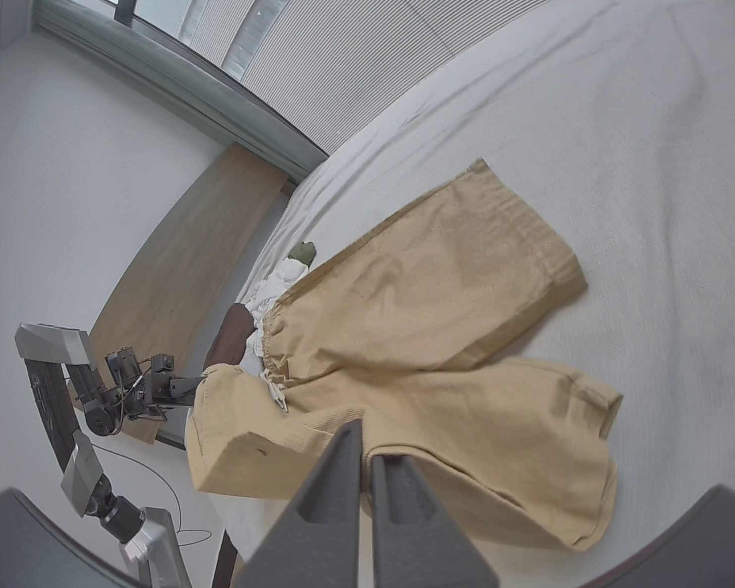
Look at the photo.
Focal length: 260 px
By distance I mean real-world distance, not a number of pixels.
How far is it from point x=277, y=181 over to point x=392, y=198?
The straight-line distance between point x=277, y=181 and point x=392, y=198 is 117.7 centimeters.
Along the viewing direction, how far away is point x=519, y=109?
Point x=519, y=109 appears at a camera distance of 29.1 centimeters.
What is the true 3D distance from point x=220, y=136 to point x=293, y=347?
Point x=220, y=136 and point x=293, y=347 are 144.1 centimeters apart.
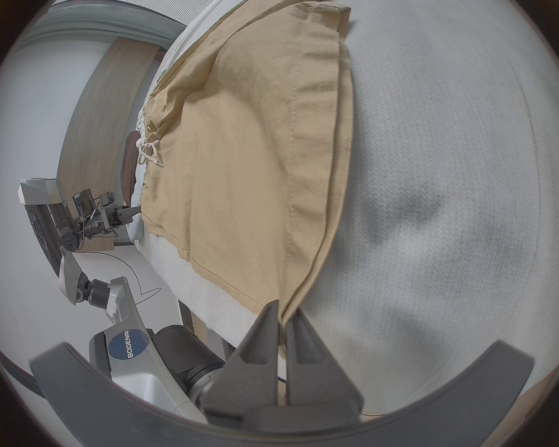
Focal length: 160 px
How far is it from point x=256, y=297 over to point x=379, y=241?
The straight-line distance between point x=256, y=297 and point x=379, y=241 is 9.3 centimeters.
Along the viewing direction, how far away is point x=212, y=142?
Point x=212, y=142 appears at a camera distance of 14.6 centimeters.
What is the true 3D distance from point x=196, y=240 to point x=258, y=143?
Point x=196, y=240 and point x=258, y=143 are 12.2 centimeters apart.
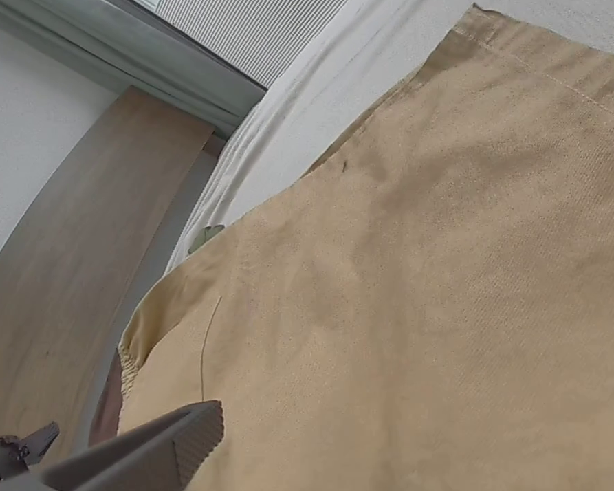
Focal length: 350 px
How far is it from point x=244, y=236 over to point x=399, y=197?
The straight-line distance between point x=244, y=236 and point x=399, y=197 is 14.6 centimeters.
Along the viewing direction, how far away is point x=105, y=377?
Point x=105, y=377 appears at a camera distance of 91.4 centimeters.
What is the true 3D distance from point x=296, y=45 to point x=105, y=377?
Point x=296, y=45 and point x=105, y=377 are 118.9 centimeters apart.
